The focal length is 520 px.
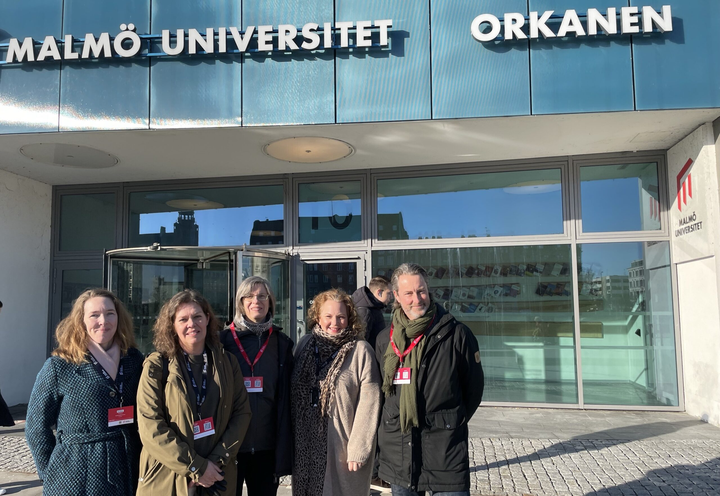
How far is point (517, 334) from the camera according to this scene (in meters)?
7.65

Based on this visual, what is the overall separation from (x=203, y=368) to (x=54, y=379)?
698mm

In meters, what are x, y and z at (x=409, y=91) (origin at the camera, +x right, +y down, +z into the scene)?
(0.58, -1.81, 6.00)

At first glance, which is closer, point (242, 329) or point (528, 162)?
point (242, 329)

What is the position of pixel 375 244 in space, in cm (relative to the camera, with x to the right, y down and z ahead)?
(23, -5, 801)

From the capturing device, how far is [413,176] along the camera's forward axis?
8.04 m

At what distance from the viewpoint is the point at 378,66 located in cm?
609

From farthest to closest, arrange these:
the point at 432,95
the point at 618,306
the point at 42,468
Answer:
the point at 618,306
the point at 432,95
the point at 42,468

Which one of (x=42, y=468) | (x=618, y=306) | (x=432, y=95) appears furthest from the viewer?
(x=618, y=306)

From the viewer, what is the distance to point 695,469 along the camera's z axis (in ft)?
15.4

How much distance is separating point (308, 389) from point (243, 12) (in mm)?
5034

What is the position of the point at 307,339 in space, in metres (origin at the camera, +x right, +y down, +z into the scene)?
(-0.31, 0.54, 3.08)

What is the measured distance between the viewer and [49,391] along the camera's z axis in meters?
2.51

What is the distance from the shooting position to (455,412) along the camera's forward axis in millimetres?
2734

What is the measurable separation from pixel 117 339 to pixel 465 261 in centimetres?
581

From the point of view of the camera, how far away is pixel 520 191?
7.77 metres

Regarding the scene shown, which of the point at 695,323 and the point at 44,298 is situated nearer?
the point at 695,323

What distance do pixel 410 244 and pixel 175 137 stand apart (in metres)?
3.65

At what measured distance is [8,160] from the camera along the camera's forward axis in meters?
7.33

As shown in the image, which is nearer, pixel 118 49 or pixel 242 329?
pixel 242 329

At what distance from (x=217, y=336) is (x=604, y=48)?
17.8 ft

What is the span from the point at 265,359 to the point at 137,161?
5.56 metres

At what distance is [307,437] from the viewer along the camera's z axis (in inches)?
114
